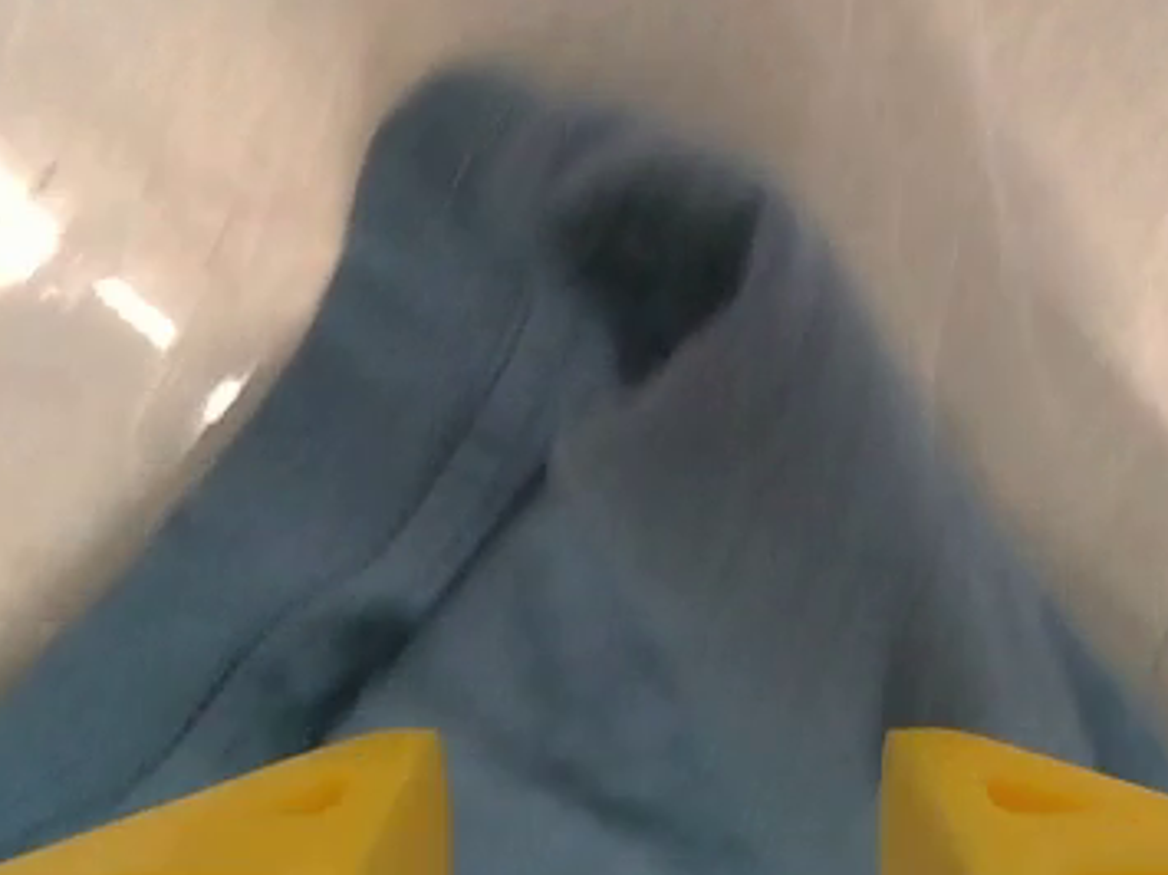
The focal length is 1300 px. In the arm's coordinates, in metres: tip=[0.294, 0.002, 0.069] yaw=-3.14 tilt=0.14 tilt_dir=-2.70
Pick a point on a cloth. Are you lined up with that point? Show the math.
Cloth: pixel (593, 501)
Where the gripper would land: (599, 466)
Offset right in the picture ≈ -0.001 m
Offset up in the picture ≈ -0.005 m
Picture right, in the arm's axes = (cos(yaw), sin(yaw)) = (cos(-3.14), sin(-3.14)) = (-1.000, -0.002)
Picture up, in the arm's axes = (-sin(yaw), cos(yaw)) = (0.002, -1.000)
Move = offset right × picture right + offset up × picture up = -0.001 × (-1.000, -0.002) + (-0.005) × (0.002, -1.000) = (0.001, 0.005) m
Goal = tip + move = (0.294, 0.002) + (0.001, 0.005) = (0.295, 0.007) m
Distance to move = √(0.001² + 0.005²) = 0.005 m
Lined up (within 0.02 m)? 0.005 < 0.02, so yes
